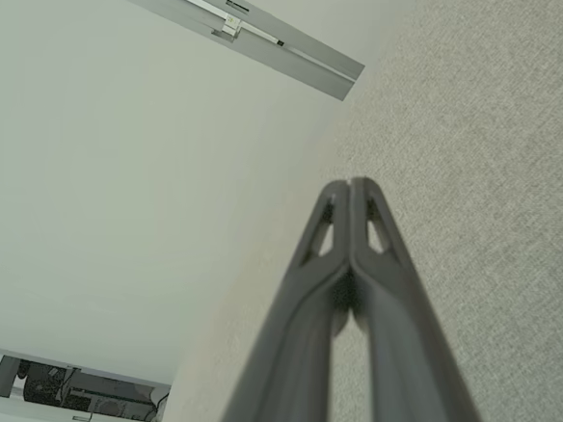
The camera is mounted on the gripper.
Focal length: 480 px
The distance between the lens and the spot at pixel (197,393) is 22.1 inches.
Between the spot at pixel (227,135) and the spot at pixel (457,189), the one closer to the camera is the spot at pixel (457,189).
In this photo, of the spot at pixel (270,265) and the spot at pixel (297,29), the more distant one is the spot at pixel (297,29).
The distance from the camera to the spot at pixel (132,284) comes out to 44.8 inches.
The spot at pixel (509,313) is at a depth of 7.8 inches.
